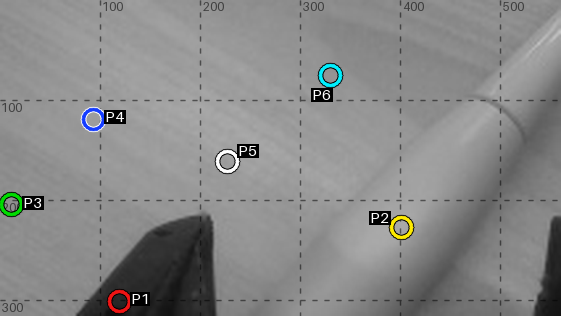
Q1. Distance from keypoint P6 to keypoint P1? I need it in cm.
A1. 9.6

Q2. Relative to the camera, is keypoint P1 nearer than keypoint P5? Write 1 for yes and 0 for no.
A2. 1

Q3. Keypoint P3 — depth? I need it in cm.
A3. 15.1

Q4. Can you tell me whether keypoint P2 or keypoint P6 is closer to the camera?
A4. keypoint P2

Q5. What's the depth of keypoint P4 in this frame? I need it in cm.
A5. 15.7

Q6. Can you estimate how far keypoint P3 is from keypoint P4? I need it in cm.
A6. 3.0

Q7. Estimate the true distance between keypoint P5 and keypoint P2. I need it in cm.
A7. 5.0

